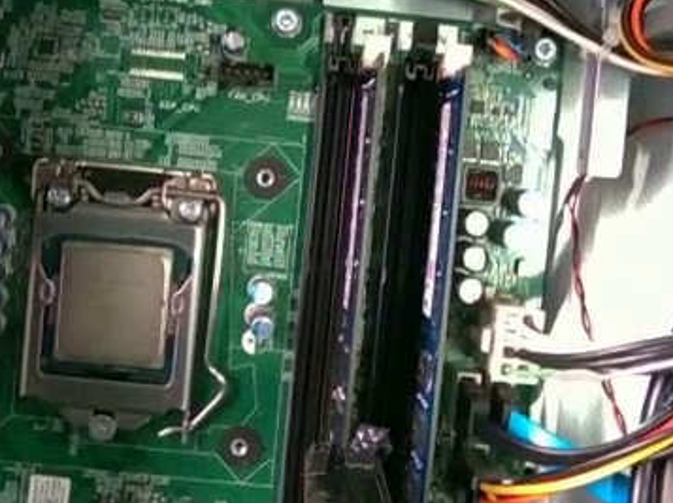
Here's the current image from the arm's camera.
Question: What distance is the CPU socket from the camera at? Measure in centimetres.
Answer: 20.2 cm

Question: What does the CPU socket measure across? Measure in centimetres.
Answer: 5.0 cm

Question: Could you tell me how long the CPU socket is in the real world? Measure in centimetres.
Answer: 7.1 cm

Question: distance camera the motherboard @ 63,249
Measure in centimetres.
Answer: 20.1 cm

